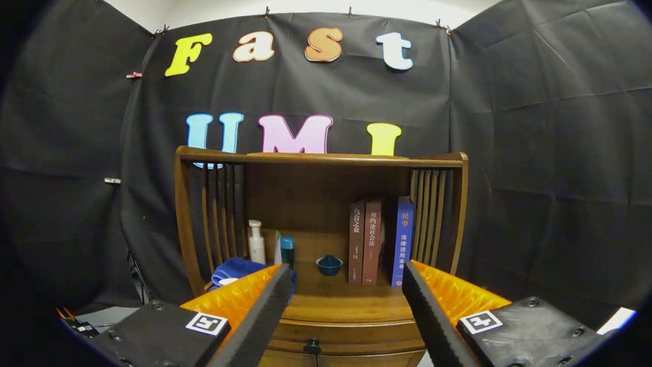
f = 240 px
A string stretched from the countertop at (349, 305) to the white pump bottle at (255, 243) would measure 313 millimeters.
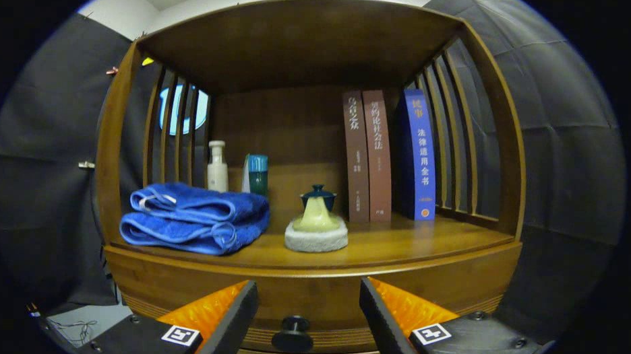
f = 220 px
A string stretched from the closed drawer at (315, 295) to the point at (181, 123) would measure 437 millimeters.
